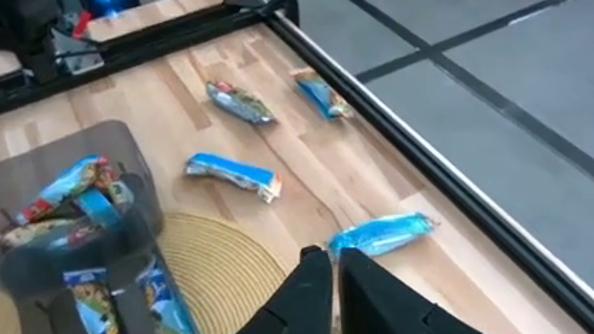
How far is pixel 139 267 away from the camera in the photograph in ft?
1.630

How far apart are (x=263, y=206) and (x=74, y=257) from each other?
0.211 metres

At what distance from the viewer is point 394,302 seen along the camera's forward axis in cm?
7.6

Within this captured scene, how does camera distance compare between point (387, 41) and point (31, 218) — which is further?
point (387, 41)

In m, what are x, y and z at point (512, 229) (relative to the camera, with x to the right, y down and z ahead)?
(0.235, 0.068, 0.499)

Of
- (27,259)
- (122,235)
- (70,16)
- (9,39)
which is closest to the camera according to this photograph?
(27,259)

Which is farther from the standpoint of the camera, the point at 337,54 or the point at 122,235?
the point at 337,54

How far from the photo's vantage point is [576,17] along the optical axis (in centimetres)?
236.9

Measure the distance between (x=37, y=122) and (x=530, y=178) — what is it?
1.569 meters

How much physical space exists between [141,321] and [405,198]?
0.324 meters

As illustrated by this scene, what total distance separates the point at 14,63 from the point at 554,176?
5.474 ft

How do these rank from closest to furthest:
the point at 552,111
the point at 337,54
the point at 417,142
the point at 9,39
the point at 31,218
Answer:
the point at 31,218 < the point at 417,142 < the point at 9,39 < the point at 552,111 < the point at 337,54

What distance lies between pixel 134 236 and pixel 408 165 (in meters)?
0.338

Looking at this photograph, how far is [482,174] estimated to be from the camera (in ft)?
5.520

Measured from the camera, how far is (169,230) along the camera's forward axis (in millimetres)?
534

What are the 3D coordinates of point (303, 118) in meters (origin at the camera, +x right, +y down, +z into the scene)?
(0.009, -0.067, 0.657)

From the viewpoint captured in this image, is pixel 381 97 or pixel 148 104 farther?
pixel 381 97

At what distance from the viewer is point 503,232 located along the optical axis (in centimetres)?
50.0

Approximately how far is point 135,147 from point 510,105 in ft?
5.825

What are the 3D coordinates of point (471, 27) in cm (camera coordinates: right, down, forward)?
(87.0, -69.3, 234.2)

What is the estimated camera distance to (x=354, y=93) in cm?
67.2

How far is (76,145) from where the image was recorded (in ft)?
1.785

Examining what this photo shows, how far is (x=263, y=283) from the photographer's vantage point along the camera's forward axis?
18.97 inches
